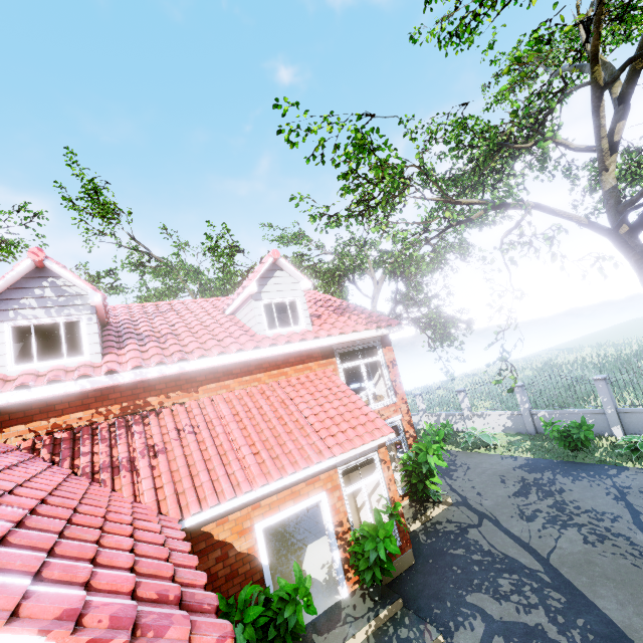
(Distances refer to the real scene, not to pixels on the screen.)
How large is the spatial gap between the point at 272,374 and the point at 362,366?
11.5 feet

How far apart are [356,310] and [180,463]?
28.6 ft

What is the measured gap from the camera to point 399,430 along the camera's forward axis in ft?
38.9

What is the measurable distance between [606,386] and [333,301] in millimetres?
11544

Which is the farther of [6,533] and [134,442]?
[134,442]

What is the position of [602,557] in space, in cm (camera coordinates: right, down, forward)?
(615, 516, 704)

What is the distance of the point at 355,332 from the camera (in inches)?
453

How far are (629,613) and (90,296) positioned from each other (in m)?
12.5

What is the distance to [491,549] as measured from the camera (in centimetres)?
816

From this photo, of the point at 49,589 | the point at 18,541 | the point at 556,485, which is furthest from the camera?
the point at 556,485

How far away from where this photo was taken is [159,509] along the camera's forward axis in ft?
19.4

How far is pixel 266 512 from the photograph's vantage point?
6844mm

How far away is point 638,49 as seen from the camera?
9164 millimetres

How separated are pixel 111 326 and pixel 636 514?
1544 cm

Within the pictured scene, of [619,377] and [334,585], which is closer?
[334,585]

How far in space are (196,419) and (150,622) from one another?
5872mm

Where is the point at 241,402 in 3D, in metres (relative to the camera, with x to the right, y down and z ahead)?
(-2.21, 2.24, 8.91)

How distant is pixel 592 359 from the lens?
28.2 m

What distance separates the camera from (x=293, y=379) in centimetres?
1013

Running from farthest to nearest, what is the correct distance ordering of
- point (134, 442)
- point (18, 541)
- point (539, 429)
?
1. point (539, 429)
2. point (134, 442)
3. point (18, 541)

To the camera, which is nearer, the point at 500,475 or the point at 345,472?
the point at 345,472

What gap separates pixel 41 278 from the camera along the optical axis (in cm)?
762

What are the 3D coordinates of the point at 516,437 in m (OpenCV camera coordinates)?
(9.53, 5.66, 15.67)
